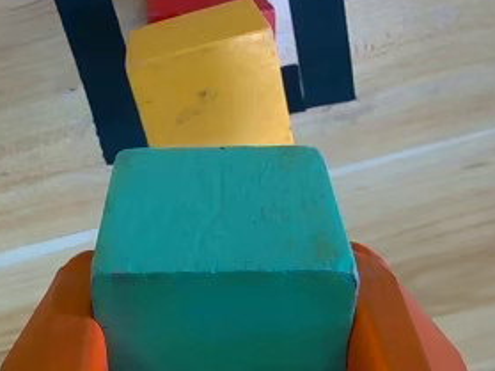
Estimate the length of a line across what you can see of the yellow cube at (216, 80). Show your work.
Actual size ≈ 4.0 cm
Edge pixels: (133, 96), (280, 68)
Apparent size = √((280 - 133)² + (96 - 68)²) = 150 px
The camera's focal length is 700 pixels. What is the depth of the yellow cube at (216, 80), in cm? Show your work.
Distance from the camera = focal length · actual size / apparent size = 700 · 4.0 / 150 = 18.7 cm
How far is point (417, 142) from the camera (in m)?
0.286
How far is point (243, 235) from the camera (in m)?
0.111
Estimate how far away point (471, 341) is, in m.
0.342
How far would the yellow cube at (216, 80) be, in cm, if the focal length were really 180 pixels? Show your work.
Distance from the camera = focal length · actual size / apparent size = 180 · 4.0 / 150 = 4.8 cm
